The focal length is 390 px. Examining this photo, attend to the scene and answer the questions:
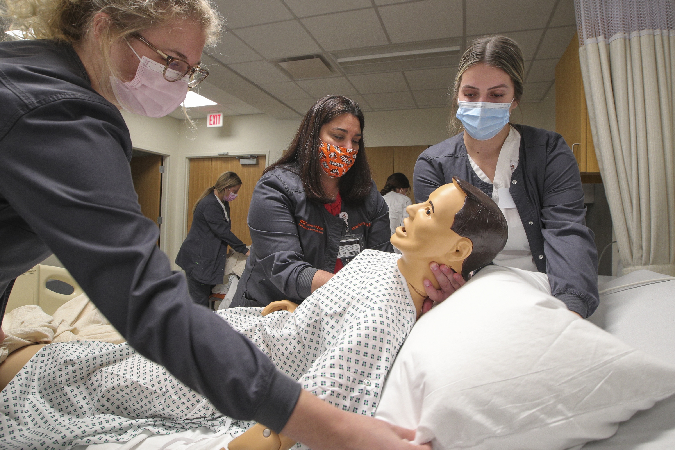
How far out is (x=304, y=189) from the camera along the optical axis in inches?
63.4

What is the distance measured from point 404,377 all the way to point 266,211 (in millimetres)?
902

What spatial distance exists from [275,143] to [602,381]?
620 cm

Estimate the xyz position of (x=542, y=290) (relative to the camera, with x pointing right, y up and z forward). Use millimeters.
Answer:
(584, -185, 1119)

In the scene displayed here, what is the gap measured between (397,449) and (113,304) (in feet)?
1.61

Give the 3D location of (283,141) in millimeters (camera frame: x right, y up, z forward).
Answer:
(-896, 1386, 6447)

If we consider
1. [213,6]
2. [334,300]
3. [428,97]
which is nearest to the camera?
[334,300]

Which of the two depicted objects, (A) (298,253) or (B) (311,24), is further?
(B) (311,24)

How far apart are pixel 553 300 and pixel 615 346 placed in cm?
16

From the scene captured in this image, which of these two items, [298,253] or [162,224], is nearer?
[298,253]

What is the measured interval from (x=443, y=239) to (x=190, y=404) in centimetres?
83

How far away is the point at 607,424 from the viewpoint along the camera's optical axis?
729 millimetres

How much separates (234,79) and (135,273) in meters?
4.65

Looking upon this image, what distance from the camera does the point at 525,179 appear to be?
134 cm

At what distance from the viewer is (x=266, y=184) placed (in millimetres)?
1606

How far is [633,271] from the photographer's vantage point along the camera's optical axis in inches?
75.2

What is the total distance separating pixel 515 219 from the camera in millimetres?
1340

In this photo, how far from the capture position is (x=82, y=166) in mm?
545

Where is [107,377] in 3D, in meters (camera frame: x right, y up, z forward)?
(-0.65, -0.43, 1.14)

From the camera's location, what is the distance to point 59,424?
3.42 ft

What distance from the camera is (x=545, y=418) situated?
2.28 ft

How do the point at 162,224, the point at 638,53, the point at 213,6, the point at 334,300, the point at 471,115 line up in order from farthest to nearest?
the point at 162,224, the point at 213,6, the point at 638,53, the point at 471,115, the point at 334,300

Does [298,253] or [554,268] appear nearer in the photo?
[554,268]
